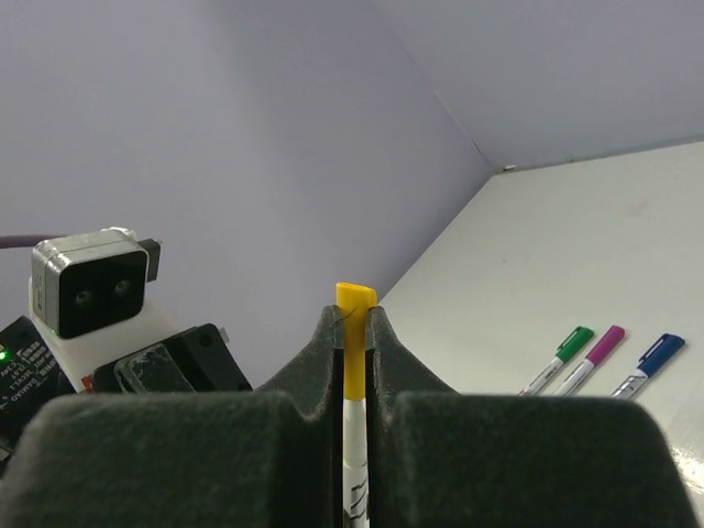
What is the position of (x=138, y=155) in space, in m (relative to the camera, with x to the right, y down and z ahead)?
(-0.346, -0.179, 0.671)

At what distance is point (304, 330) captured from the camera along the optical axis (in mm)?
796

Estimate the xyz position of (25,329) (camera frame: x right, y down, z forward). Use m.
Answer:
(-0.180, 0.032, 0.230)

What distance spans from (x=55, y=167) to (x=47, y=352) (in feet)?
1.733

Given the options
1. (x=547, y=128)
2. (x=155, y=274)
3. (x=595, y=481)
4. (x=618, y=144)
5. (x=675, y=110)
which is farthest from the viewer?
(x=547, y=128)

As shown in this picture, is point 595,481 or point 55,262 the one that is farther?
point 55,262

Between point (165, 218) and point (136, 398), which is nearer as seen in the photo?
point (136, 398)

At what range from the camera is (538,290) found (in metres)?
0.517

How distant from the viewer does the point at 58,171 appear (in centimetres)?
63.4

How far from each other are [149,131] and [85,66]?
12.1cm

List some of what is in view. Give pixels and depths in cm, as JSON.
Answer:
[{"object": "green-capped pen", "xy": [561, 356], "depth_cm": 41.1}, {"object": "blue-capped pen", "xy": [651, 361], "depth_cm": 34.4}, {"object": "purple-capped pen", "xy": [594, 352], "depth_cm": 38.7}]

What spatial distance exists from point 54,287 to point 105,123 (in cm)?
58.1

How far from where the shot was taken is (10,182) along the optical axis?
61.4 centimetres

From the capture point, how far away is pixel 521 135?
2.557 feet

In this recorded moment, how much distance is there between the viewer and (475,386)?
1.549 ft

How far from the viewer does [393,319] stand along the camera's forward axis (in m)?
0.717

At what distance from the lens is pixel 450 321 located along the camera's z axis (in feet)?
1.965

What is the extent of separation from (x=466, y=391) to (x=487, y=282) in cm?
18.5
